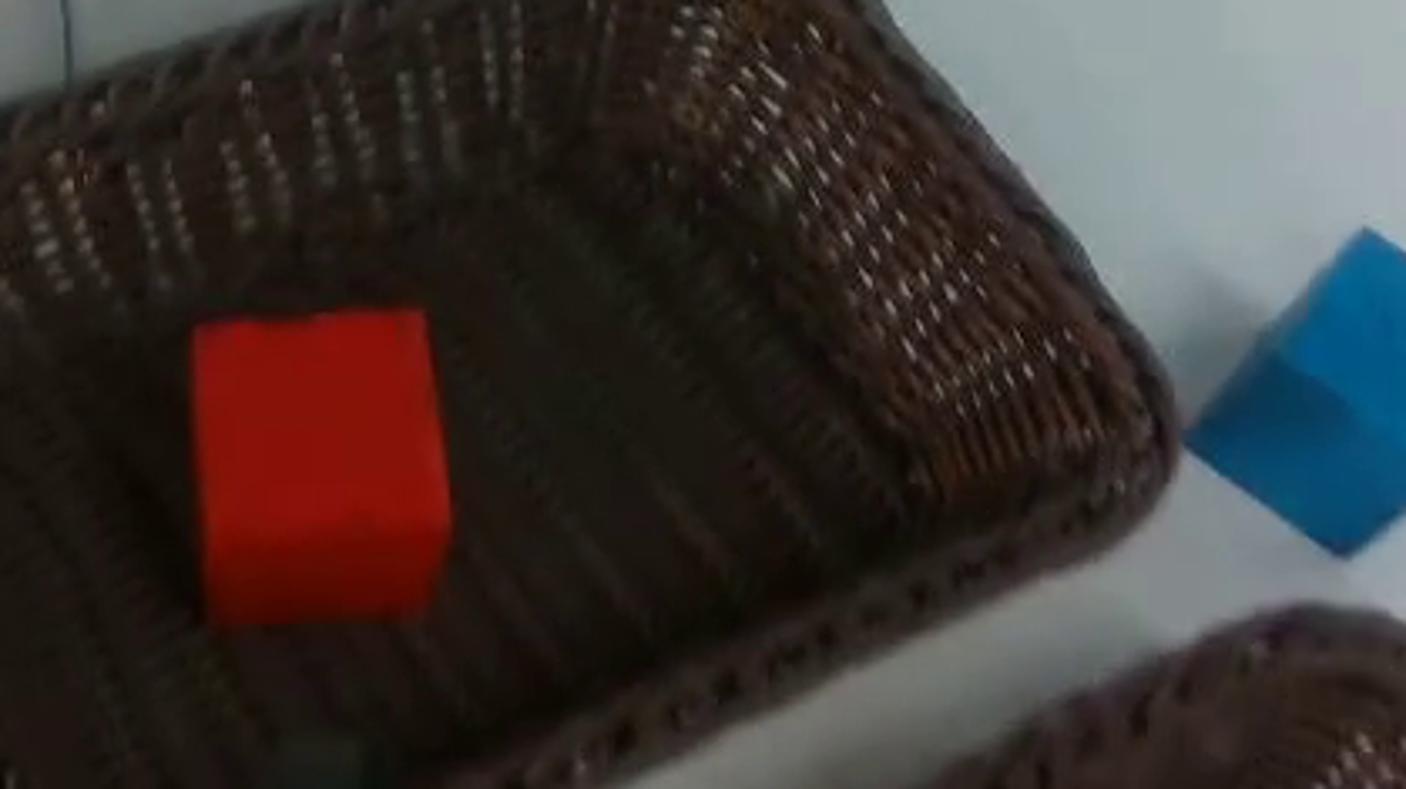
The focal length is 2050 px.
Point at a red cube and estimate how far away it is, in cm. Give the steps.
Location: (317, 411)
Opposite edges: (312, 321), (332, 620)
Size in pixels = √((332 - 312)² + (620 - 321)²) = 300 px
True size ≈ 6.7 cm
Distance = focal length × true size / size in pixels = 2050 × 6.7 / 300 = 45.8 cm
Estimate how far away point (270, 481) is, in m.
0.409
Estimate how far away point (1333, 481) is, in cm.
49.2
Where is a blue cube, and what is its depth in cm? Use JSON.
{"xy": [1340, 421], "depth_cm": 47.7}
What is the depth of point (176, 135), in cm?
46.1
